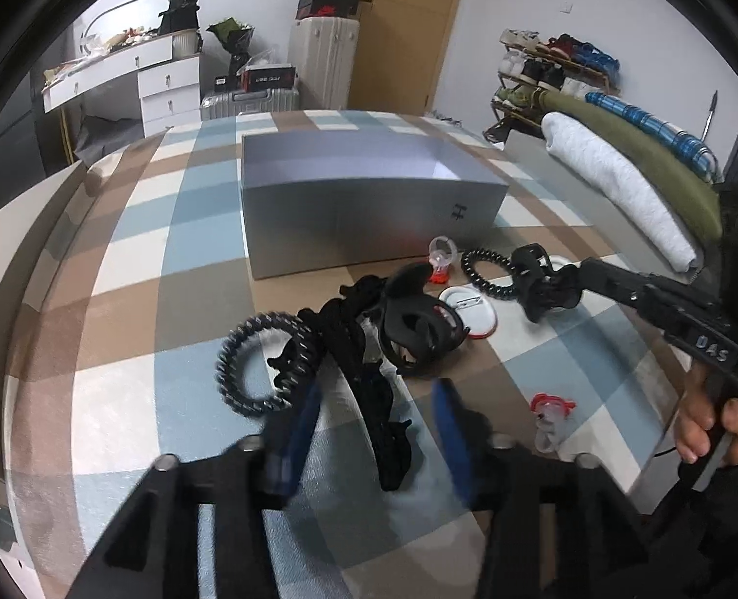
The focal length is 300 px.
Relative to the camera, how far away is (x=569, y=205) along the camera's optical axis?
38.8 cm

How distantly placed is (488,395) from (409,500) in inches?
2.84

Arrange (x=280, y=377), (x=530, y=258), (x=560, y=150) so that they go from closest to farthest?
1. (x=280, y=377)
2. (x=530, y=258)
3. (x=560, y=150)

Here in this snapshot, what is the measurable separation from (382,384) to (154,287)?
6.22 inches

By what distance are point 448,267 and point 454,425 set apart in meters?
0.15

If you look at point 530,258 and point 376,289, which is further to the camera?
point 530,258

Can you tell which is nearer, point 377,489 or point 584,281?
point 377,489

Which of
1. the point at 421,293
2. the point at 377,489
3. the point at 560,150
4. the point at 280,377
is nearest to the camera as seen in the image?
the point at 377,489

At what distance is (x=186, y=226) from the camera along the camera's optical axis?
0.20m

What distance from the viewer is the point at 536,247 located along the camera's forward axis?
0.19m

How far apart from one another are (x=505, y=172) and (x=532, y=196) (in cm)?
7.1

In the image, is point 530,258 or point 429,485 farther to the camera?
point 530,258

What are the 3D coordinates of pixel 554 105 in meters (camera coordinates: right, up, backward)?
(0.314, 0.340, -0.361)

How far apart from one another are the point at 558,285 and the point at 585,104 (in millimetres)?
396

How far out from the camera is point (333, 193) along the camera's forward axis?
15.2 cm

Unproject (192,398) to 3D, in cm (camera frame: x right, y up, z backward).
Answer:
(-8.6, -4.7, -12.2)

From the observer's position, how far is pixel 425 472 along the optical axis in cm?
11.7

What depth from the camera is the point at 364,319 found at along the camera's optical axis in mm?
166

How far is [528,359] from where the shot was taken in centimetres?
16.9

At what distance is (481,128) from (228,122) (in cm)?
187.1

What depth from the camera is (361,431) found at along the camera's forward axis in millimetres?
127

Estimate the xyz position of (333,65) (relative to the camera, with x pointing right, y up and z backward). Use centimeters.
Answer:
(-19.9, 124.5, -122.6)

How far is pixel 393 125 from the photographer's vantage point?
47.2 centimetres
